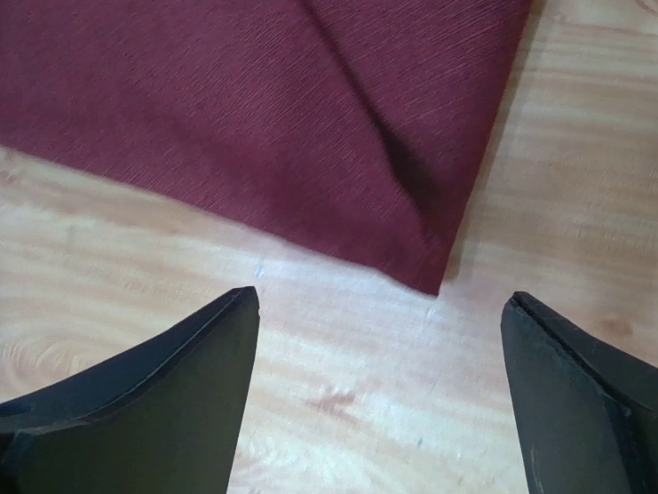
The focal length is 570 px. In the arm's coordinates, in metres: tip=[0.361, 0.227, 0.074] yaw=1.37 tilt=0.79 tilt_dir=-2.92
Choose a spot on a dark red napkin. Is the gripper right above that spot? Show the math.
Dark red napkin: pixel (254, 66)
Spot straight below the gripper: (434, 262)
Offset right in the image ≈ -0.068 m
Offset up in the image ≈ 0.068 m
Image right, in the arm's axes = (cos(yaw), sin(yaw)) = (cos(1.37), sin(1.37)) = (0.199, 0.980)
Image up, in the arm's axes = (-sin(yaw), cos(yaw)) = (-0.980, 0.199)
Move = offset right × image right + offset up × image up = -0.068 × (0.199, 0.980) + 0.068 × (-0.980, 0.199) = (-0.080, -0.053) m
Goal = tip + move = (0.361, 0.227) + (-0.080, -0.053) = (0.281, 0.174) m
Length of the move = √((-0.080)² + (-0.053)²) = 0.096 m
Lined up (within 0.02 m)? 0.096 ≥ 0.02, so no
